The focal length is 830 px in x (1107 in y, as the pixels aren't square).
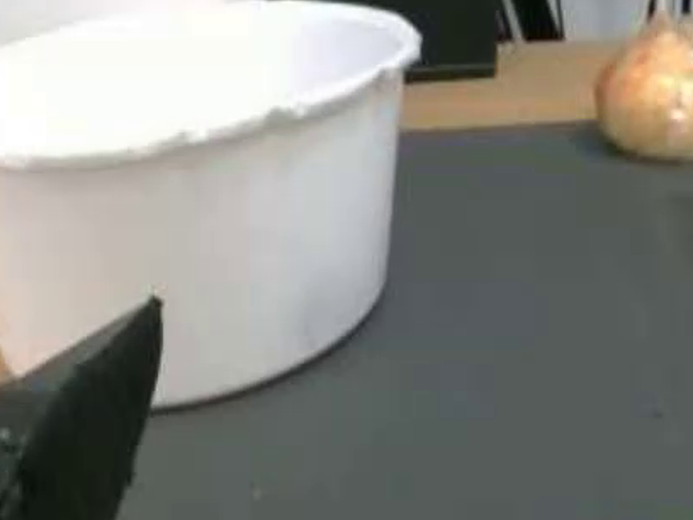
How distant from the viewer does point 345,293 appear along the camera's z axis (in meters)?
0.361

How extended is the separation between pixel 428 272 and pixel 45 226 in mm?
187

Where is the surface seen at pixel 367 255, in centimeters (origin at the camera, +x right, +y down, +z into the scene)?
(1.0, -0.1, 36.9)

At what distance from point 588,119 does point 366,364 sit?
313 millimetres

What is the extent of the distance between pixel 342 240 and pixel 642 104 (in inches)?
10.04

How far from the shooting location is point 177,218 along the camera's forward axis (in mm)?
309

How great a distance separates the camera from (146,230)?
0.309 meters

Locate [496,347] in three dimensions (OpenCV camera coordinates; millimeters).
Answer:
(66, 29, 356)

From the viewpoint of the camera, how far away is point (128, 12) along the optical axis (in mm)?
864

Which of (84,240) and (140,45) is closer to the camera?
(84,240)

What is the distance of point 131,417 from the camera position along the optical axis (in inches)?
4.75

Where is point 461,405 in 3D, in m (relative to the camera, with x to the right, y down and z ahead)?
(0.046, 0.043, 0.324)

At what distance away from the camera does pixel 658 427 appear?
11.76 inches

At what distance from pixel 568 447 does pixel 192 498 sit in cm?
13.8

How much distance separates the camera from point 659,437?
29.3cm

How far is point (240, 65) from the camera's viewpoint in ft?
1.604

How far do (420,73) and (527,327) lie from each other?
15.42 inches

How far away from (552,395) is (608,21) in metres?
2.896

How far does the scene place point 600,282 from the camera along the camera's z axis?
0.394m
